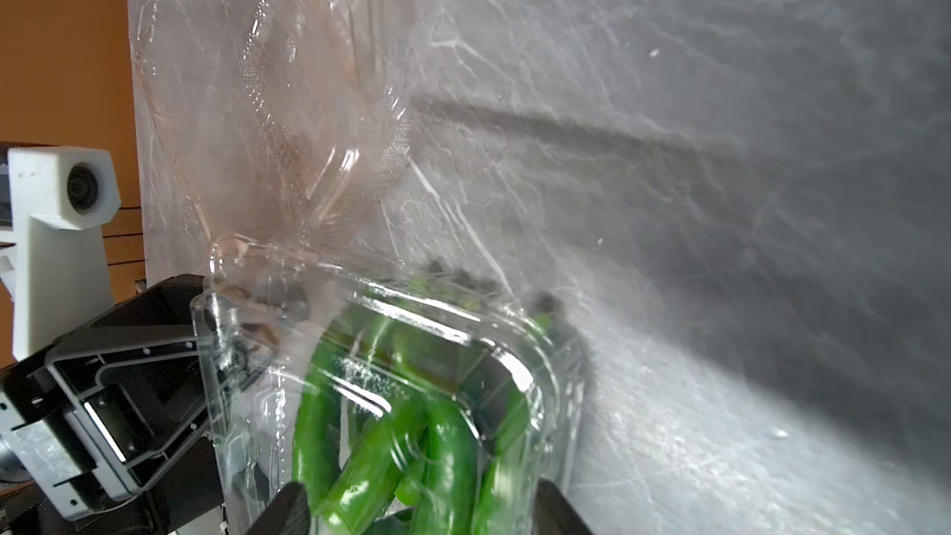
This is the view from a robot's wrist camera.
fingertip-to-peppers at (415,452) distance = 2 in.
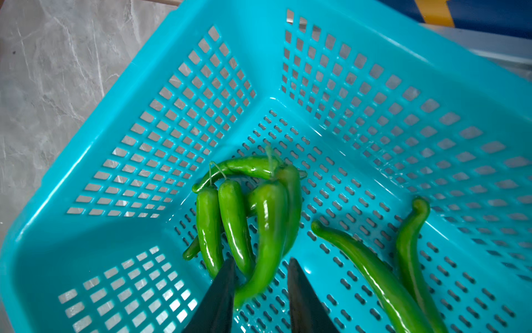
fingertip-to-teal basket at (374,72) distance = 5 in.
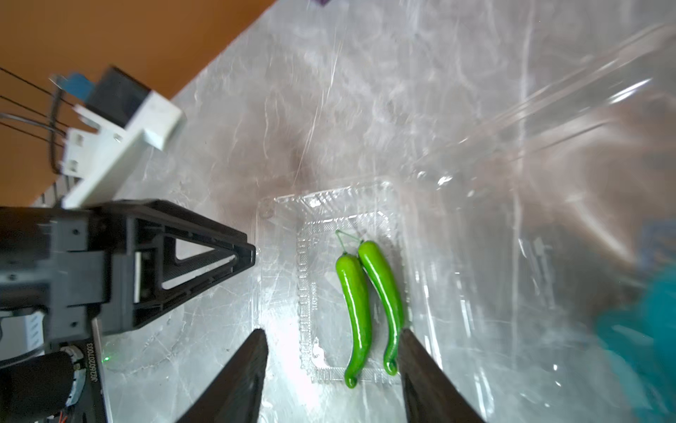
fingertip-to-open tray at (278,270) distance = 7 in.
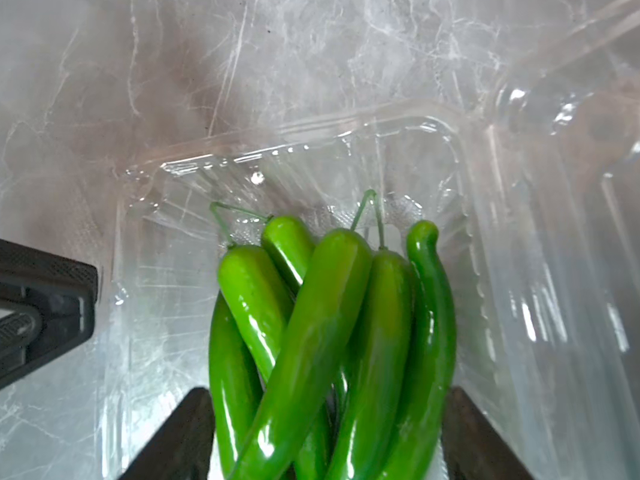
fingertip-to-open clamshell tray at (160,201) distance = 6 in.
